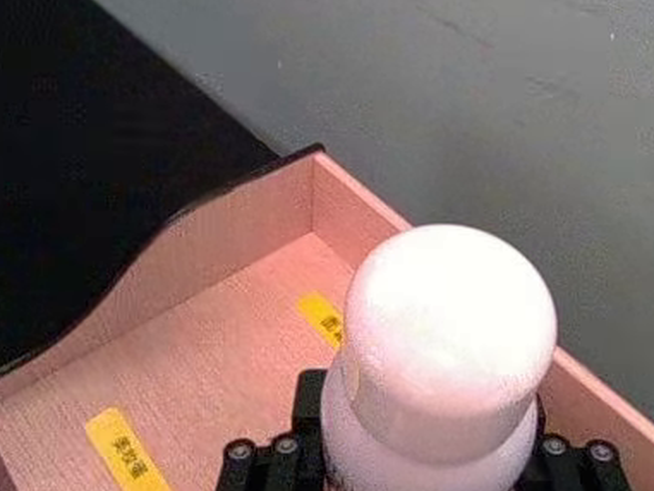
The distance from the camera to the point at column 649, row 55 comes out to 10.4 inches.
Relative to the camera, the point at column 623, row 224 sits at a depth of 12.5 inches.
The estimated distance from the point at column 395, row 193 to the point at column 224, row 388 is 8.0 inches.
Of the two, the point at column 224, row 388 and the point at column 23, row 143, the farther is the point at column 23, row 143.
